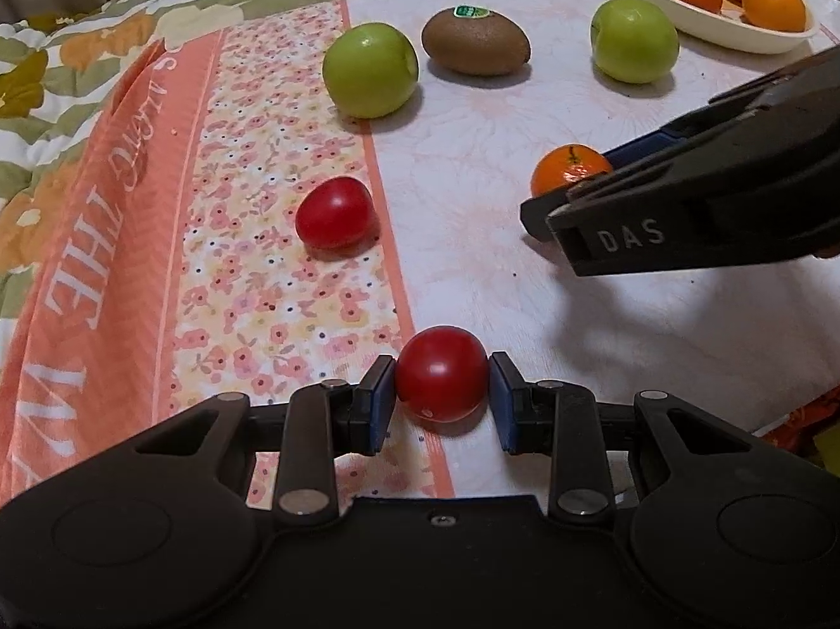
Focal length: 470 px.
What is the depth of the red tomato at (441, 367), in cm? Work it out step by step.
True span ≈ 3.1 cm
Endpoints: (437, 326), (447, 423)
Apparent span = √((447 − 437)² + (423 − 326)²) = 98 px
Distance = focal length × true span ÷ apparent span = 470 × 3.1 ÷ 98 = 14.9 cm
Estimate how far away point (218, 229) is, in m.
0.222
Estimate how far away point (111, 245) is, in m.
0.189
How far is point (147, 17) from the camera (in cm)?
75.9
